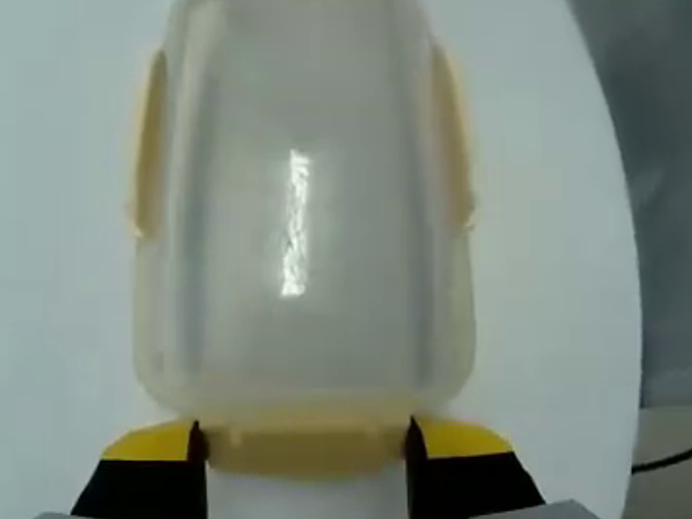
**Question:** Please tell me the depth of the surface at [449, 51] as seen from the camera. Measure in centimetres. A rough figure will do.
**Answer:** 21 cm

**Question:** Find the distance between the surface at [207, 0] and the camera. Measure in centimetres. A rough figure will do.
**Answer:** 18 cm

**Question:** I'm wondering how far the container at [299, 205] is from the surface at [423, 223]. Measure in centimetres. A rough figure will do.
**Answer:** 5 cm

